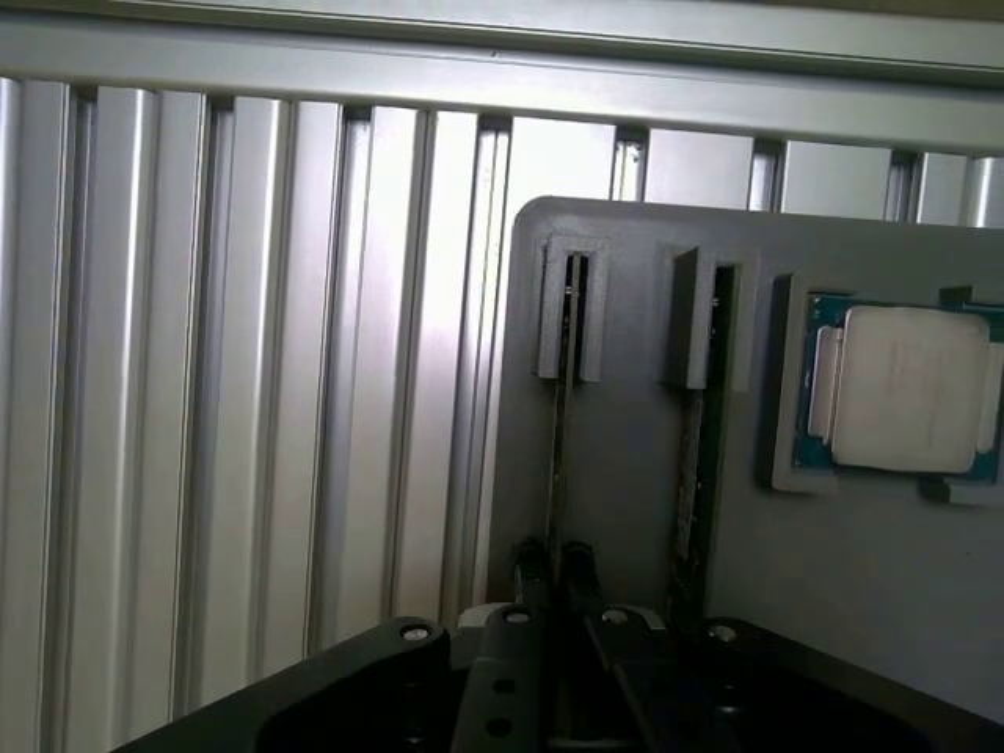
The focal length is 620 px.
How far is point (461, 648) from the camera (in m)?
0.105
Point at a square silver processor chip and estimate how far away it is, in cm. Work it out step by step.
Pixel: (912, 383)
Edge pixels: (901, 471), (920, 309)
Size in the image = sqrt((920 - 901)^2 + (471 - 309)^2) = 163 px
Physical size ≈ 4.2 cm
Depth = focal length * physical size / size in the image = 620 * 4.2 / 163 = 16.0 cm
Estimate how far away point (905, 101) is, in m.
0.177
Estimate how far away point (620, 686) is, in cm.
8.4
